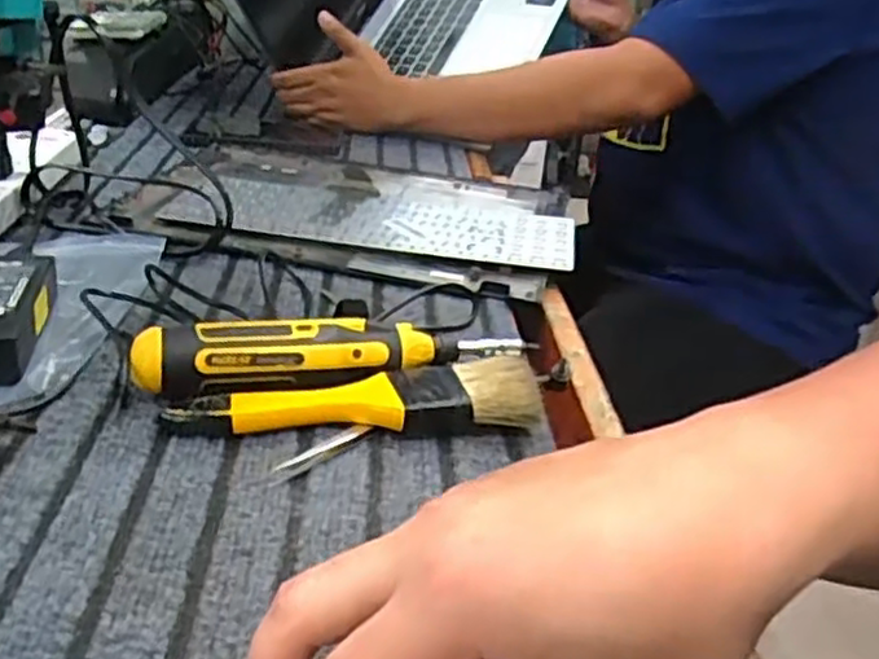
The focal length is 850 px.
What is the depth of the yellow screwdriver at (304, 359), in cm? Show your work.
Edges: (128, 371), (522, 341)
Physical span parallel to the image plane ≈ 21.6 cm
Span in pixels = sqrt((522 - 128)^2 + (371 - 341)^2) = 395 px
Distance from the camera = focal length * physical span / span in pixels = 850 * 21.6 / 395 = 46.5 cm
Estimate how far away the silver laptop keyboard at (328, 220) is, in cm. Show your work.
Edges: (142, 191), (575, 246)
Physical span parallel to the image plane ≈ 36.6 cm
Span in pixels = sqrt((575 - 142)^2 + (246 - 191)^2) = 436 px
Distance from the camera = focal length * physical span / span in pixels = 850 * 36.6 / 436 = 71.4 cm
